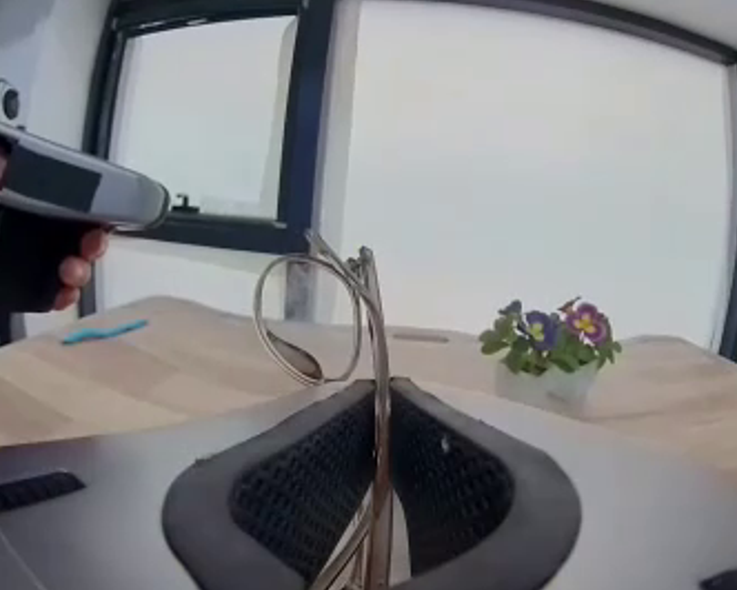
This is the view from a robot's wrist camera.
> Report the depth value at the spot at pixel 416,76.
90.8 centimetres.
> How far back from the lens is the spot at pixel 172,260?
110.2 centimetres.
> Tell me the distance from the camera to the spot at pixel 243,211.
106.2 centimetres.
